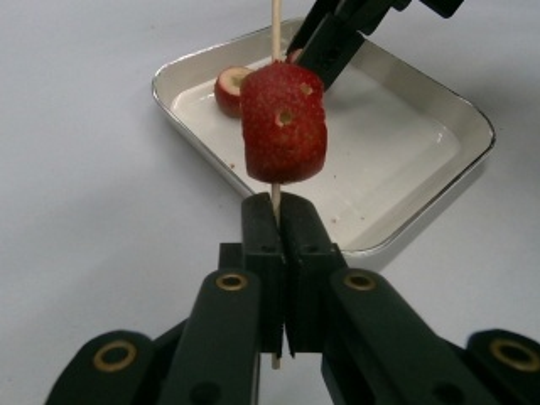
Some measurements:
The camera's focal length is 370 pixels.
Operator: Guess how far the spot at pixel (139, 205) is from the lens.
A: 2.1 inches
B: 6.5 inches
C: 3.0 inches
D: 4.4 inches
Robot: B
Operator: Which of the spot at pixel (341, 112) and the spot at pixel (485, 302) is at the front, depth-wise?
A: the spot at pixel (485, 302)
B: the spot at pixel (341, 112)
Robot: A
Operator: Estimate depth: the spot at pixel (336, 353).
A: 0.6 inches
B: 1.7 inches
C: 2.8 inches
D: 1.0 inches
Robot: C
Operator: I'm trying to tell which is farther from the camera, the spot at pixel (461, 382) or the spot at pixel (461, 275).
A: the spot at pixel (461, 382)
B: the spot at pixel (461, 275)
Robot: B
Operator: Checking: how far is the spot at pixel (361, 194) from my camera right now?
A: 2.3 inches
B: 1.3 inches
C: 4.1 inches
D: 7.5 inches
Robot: D
